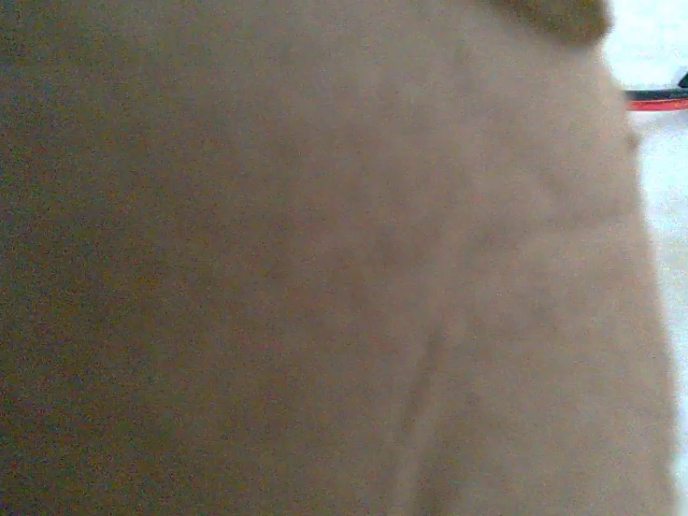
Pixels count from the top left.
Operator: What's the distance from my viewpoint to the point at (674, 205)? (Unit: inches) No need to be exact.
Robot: 6 in, roughly.
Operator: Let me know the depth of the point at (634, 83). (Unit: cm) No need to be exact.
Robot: It's 17 cm away.
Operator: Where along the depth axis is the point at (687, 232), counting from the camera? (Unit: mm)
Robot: That's 149 mm.
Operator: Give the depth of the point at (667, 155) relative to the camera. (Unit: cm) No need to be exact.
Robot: The point at (667, 155) sits about 16 cm away.
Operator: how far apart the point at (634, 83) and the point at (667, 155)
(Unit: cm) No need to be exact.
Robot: 3 cm
